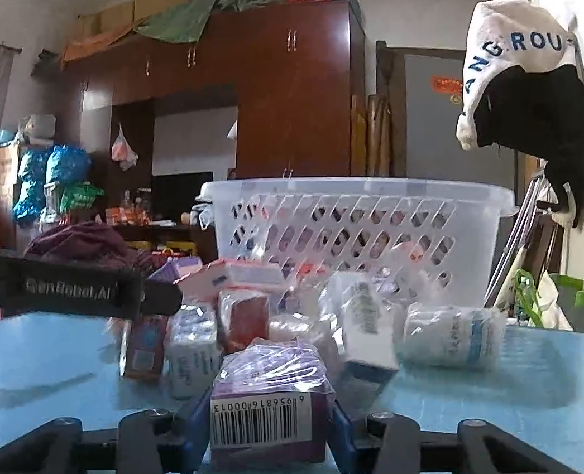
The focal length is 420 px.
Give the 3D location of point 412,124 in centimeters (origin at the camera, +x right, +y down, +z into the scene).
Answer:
(81.0, -77.6, 268.0)

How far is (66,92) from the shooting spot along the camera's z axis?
331.1 centimetres

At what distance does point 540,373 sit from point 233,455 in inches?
9.49

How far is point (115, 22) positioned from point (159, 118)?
1043 millimetres

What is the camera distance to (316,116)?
258.6 cm

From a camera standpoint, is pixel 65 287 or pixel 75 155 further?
pixel 75 155

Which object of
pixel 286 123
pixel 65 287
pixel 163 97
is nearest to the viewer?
pixel 65 287

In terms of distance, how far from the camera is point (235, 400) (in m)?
0.117

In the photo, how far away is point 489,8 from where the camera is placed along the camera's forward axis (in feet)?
4.030

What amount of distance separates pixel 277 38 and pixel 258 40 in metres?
0.139

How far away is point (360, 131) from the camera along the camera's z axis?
2690 millimetres

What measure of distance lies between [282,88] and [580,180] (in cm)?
195.5

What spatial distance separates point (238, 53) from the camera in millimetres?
2729

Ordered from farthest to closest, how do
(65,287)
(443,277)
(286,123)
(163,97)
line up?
(163,97)
(286,123)
(443,277)
(65,287)

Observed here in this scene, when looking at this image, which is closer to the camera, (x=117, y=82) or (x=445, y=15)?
(x=445, y=15)

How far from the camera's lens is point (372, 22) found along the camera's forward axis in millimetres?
2922

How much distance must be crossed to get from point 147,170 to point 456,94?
8.420 ft

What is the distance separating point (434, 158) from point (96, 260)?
2160 millimetres

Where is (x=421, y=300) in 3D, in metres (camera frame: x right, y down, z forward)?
(0.100, 0.046, 0.307)

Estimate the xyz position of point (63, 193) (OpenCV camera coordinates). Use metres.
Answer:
(-1.766, -0.391, 2.912)

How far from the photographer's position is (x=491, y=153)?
100.01 inches

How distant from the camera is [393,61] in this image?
2.864 metres

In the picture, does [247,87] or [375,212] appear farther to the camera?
[247,87]
